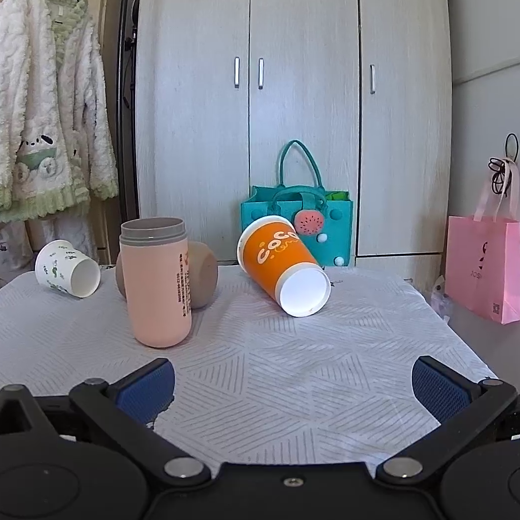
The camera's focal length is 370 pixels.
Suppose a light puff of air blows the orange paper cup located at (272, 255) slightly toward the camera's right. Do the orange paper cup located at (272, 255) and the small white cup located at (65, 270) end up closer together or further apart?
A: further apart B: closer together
A
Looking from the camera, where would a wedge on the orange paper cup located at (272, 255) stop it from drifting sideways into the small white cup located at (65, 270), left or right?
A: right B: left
B
